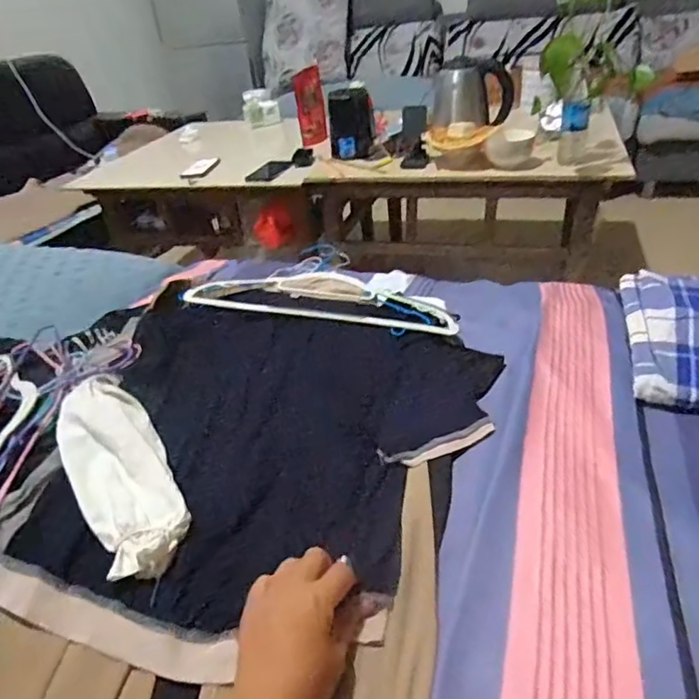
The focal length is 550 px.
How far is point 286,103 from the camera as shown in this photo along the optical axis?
2.153 m

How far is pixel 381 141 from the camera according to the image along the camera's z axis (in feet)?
5.155

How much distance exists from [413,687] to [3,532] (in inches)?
17.61

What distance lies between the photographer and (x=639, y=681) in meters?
0.418

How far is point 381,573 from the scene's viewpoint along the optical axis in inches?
19.47

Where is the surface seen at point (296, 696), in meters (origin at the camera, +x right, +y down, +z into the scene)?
(-0.036, 0.239, 0.377)

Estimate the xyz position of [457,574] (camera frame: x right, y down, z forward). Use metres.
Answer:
(0.100, 0.207, 0.505)

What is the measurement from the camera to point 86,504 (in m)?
0.573

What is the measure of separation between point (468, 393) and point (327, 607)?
15.12 inches

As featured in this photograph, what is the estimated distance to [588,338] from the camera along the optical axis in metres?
0.811

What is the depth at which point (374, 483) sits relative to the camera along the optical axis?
59.2cm

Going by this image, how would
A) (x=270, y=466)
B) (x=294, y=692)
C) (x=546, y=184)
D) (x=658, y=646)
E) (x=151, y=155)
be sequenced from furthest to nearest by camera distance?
(x=151, y=155)
(x=546, y=184)
(x=270, y=466)
(x=658, y=646)
(x=294, y=692)

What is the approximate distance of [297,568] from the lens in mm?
457

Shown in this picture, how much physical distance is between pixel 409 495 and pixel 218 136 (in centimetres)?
184.4

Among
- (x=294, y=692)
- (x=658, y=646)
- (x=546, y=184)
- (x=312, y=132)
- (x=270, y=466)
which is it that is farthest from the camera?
(x=312, y=132)

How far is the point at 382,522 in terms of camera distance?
546 mm

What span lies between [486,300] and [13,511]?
72.8 cm

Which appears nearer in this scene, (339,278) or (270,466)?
(270,466)

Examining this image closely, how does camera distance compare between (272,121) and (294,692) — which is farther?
(272,121)

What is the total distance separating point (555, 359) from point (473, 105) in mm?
1031

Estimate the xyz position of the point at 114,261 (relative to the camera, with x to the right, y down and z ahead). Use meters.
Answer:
(-0.571, -0.213, 1.333)

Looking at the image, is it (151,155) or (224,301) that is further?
(151,155)

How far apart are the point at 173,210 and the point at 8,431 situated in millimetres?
1280
